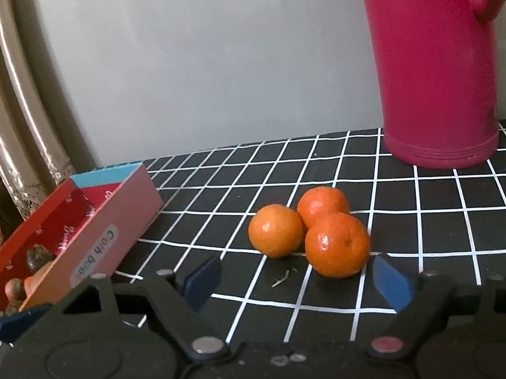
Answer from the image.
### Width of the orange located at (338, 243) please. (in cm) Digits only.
4.1

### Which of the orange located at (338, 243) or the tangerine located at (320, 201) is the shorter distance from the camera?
orange

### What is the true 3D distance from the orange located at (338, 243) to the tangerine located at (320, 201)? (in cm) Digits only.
4.6

